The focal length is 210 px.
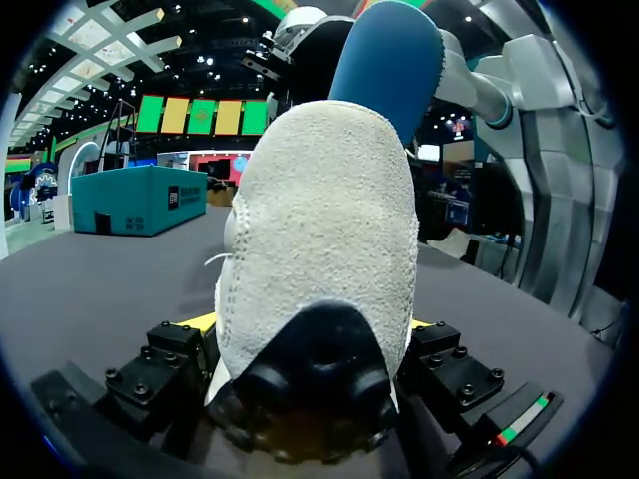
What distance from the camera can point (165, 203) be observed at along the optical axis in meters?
0.37

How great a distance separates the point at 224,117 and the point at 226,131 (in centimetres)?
40.0

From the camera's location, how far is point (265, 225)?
5.2 cm

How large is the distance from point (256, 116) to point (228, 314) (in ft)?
18.29

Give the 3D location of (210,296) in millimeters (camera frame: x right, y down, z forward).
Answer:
(-94, 54, 174)

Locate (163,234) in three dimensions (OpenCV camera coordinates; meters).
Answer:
(-0.310, -0.010, 0.361)

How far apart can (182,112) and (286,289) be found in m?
6.10

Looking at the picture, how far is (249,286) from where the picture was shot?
0.05 metres

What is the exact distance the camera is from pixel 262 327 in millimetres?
48

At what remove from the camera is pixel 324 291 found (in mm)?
50

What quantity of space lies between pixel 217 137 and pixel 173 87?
2.18 metres

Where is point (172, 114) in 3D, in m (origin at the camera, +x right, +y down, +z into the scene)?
(-3.634, -3.234, 3.878)

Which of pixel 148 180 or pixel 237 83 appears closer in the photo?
pixel 148 180

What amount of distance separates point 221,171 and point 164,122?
7.409ft

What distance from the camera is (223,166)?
15.399 feet

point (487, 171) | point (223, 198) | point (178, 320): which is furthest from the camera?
point (223, 198)

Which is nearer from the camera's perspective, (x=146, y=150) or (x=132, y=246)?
(x=132, y=246)

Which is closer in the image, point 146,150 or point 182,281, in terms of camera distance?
point 182,281

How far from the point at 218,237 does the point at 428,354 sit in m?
0.40

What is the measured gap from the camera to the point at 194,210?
1.827 ft

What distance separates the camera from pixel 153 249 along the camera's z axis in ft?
0.88

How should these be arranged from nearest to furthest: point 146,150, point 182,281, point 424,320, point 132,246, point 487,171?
point 424,320 → point 182,281 → point 132,246 → point 487,171 → point 146,150

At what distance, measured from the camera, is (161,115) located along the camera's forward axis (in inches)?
148.12
